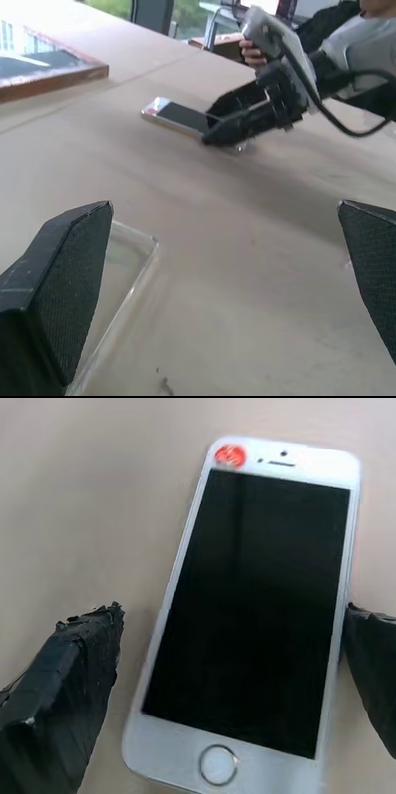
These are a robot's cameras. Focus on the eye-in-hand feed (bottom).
I want to know how far the spot at pixel (x=370, y=551) is from the camera. [centimeters]
About 11 centimeters from the camera.

What depth does the camera see the spot at pixel (x=387, y=745) at, in centimeters?
Estimated at 7 centimeters.

What's the distance to the spot at pixel (x=205, y=503) from the camera position, in centimeters?
About 12 centimeters.

